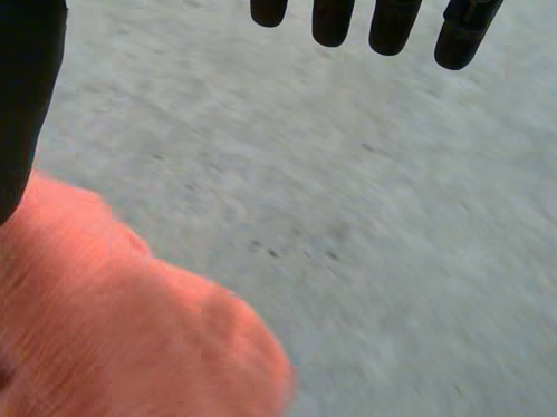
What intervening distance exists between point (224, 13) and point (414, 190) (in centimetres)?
33.0

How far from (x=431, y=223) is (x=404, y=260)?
0.187ft

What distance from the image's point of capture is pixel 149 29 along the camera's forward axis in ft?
1.816

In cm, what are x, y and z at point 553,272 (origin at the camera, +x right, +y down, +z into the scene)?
(34.0, 7.9, 56.5)

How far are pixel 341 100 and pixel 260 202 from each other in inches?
6.46

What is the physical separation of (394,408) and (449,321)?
0.127 metres

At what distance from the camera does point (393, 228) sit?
559 millimetres

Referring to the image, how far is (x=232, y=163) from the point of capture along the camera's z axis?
1.817 feet

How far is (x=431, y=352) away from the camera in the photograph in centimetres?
55.8

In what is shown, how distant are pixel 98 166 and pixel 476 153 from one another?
477 millimetres

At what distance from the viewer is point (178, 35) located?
55.5cm

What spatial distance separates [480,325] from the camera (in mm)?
561

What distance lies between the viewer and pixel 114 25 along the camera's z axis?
1.810ft

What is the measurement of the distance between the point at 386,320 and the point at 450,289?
88mm

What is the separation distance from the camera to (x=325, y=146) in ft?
1.833

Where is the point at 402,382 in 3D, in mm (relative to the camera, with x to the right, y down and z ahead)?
(153, 216, 556)

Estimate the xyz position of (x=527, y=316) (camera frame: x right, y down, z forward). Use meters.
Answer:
(0.307, 0.133, 0.563)

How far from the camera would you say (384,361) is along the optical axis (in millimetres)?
556
